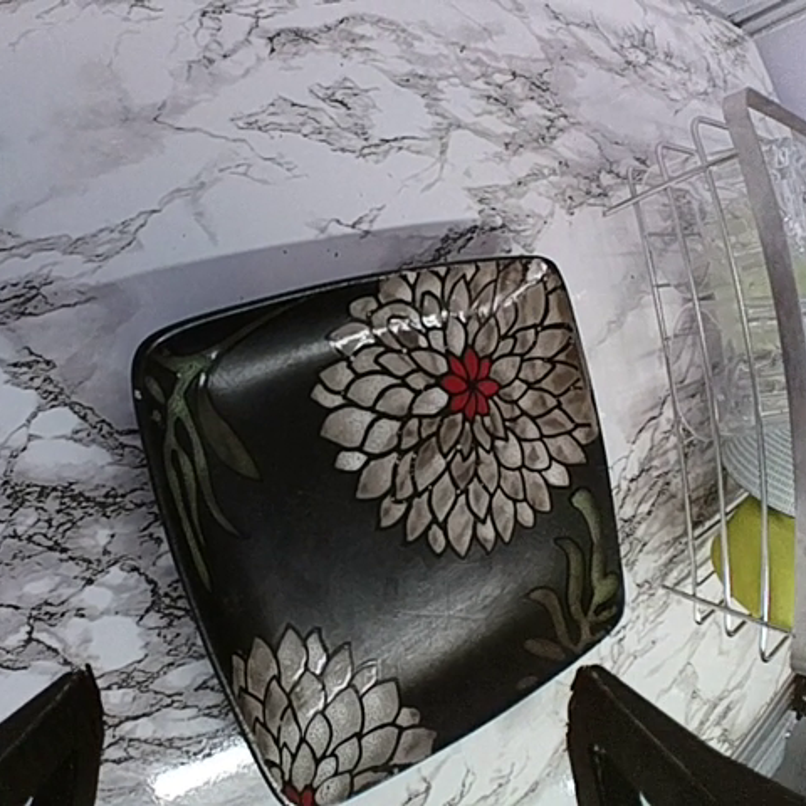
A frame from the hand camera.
> Does the dark square plate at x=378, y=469 lie left or right of the jaws? Reply in plain English.
From what I can see, right.
> Depth reading at the dark square plate? Reply in plain English.
Somewhere near 0.217 m.
